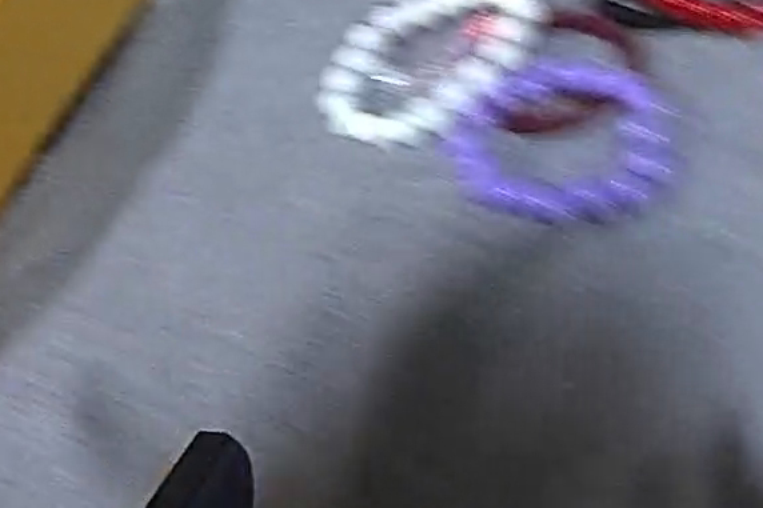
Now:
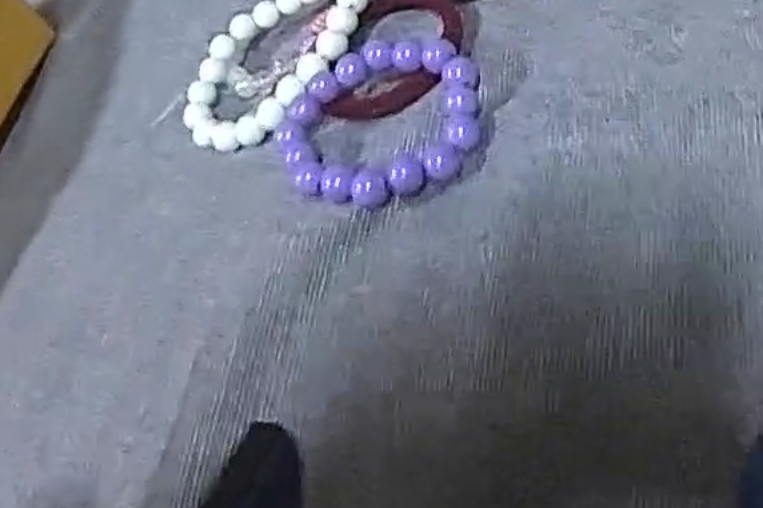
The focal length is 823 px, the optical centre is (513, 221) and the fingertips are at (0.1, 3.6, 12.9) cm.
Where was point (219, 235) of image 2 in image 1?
[371, 234]
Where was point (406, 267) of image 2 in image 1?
[592, 290]
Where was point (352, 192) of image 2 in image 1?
[531, 206]
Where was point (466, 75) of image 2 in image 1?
[654, 106]
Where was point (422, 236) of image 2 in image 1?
[613, 261]
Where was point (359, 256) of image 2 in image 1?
[542, 273]
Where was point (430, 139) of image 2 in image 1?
[612, 165]
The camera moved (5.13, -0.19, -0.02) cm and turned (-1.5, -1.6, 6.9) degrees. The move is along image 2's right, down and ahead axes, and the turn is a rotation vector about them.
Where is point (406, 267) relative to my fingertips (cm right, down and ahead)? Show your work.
Same point in image 1: (592, 290)
Lens distortion: small
Corrected for the turn = (592, 290) rotated by (1.5, 1.6, -6.9) degrees = (621, 257)
Parallax in x = 621 - 406 = 215 px
Pixels from centre = 621 - 513 = 108 px
Depth = (focal length * move right - pixels from centre * move ahead) / parallax = (823 * 5.13 - 108 * (-0.02)) / 215 = (4221.99 - (-2.16)) / 215 = 4224.15 / 215 = 19.6 cm
Right of the camera = (x - centre x) * depth / focal length = (406 - 513) * 19.6 / 823 = -2.5 cm
Down from the camera = (y - centre y) * depth / focal length = (267 - 221) * 19.6 / 823 = 1.1 cm
From the fingertips = (right, down, depth) - fingertips = (-2.5, 1.1, 19.6) - (0.1, 3.6, 12.9) = (-2.6, -2.5, 6.7) cm
Between the fingers? no
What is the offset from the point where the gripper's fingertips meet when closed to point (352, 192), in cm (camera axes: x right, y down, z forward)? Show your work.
Same point in image 1: (531, 206)
Lens distortion: small
Corrected for the turn = (531, 206) rotated by (1.5, 1.6, -6.9) degrees = (551, 181)
Parallax in x = 551 - 352 = 199 px
Pixels from centre = 551 - 513 = 38 px
Depth = (focal length * move right - pixels from centre * move ahead) / parallax = (823 * 5.13 - 38 * (-0.02)) / 199 = (4221.99 - (-0.76)) / 199 = 4222.75 / 199 = 21.2 cm
Right of the camera = (x - centre x) * depth / focal length = (352 - 513) * 21.2 / 823 = -4.1 cm
Down from the camera = (y - centre y) * depth / focal length = (192 - 221) * 21.2 / 823 = -0.7 cm
From the fingertips = (right, down, depth) - fingertips = (-4.1, -0.7, 21.2) - (0.1, 3.6, 12.9) = (-4.2, -4.3, 8.3) cm
Between the fingers? no
